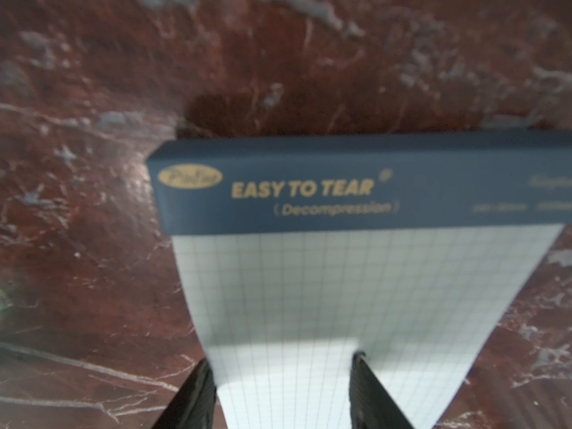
Depth-wise, of the top page at (338, 293) and the dark blue header at (359, 182), the nearer is the dark blue header.
Seen from the camera, the spot at pixel (275, 223) lies at a depth of 6 cm.
Measured from the camera, the farther of the spot at pixel (499, 384) and the spot at pixel (363, 401) is the spot at pixel (499, 384).
Subtracting the depth of the spot at pixel (109, 190) from that of the spot at pixel (323, 399) gives 4 cm.
The straight-line distance between the spot at pixel (275, 223) and the spot at pixel (363, 401) is 6 cm.
By my estimate, the spot at pixel (366, 400) is 8 cm from the camera.
